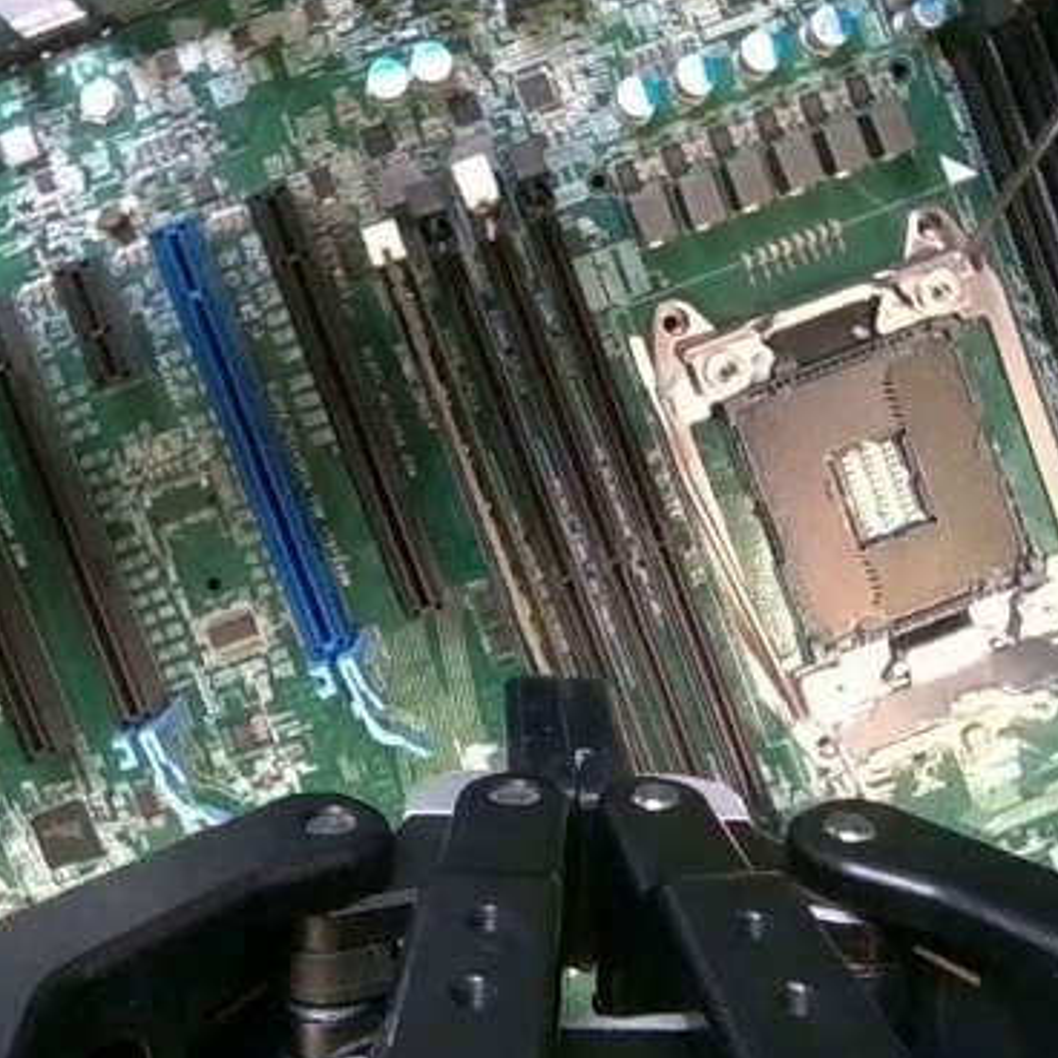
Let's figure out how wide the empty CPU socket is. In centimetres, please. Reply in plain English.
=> Width-wise, the empty CPU socket comes in at 4.9 centimeters.
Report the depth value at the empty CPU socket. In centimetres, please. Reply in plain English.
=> The camera's distance to the empty CPU socket comes out to 23.4 centimeters.
